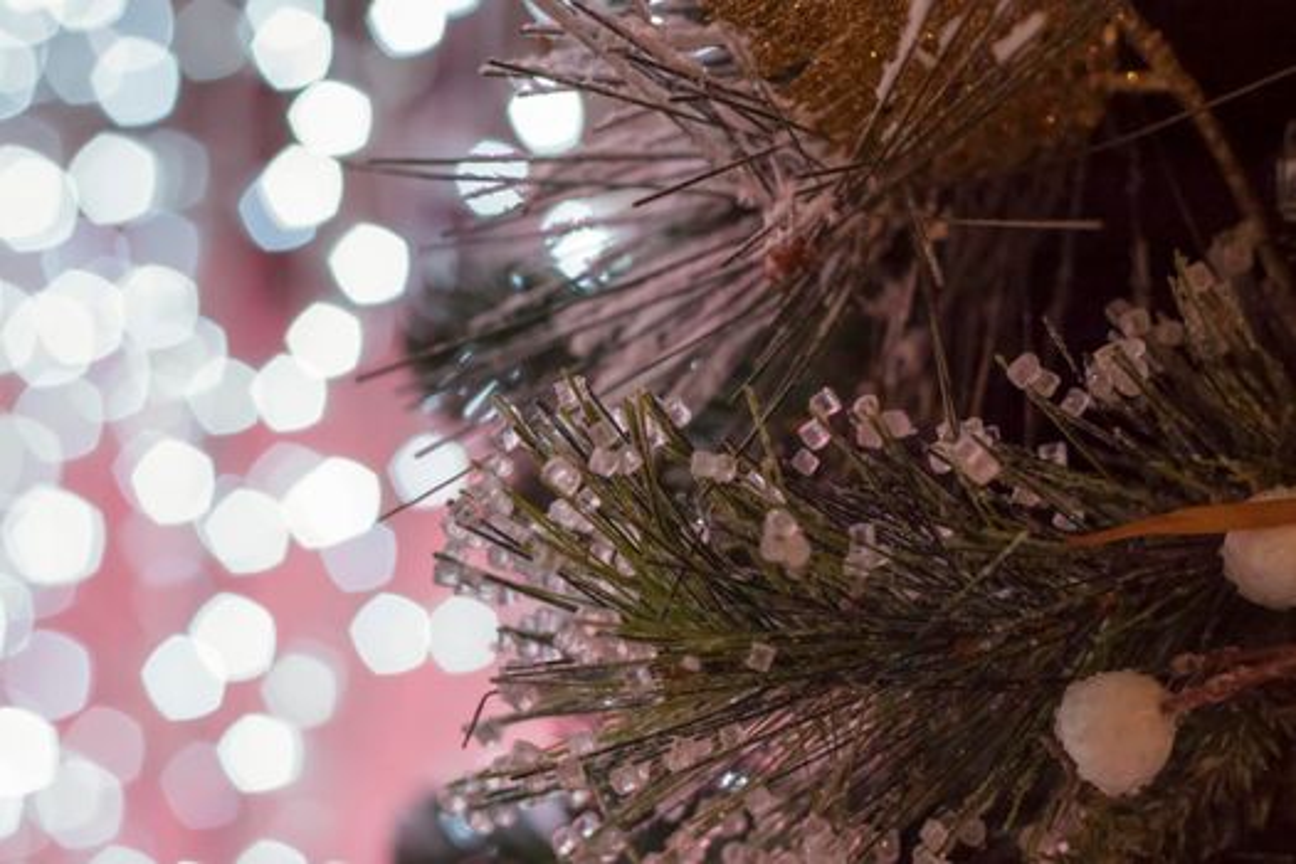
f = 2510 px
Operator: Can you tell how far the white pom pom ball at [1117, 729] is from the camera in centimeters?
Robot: The depth is 31.4 cm.
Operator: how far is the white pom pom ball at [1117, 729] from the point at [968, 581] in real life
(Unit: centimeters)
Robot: Looks like 2.6 cm.
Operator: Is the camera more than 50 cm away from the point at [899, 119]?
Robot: no
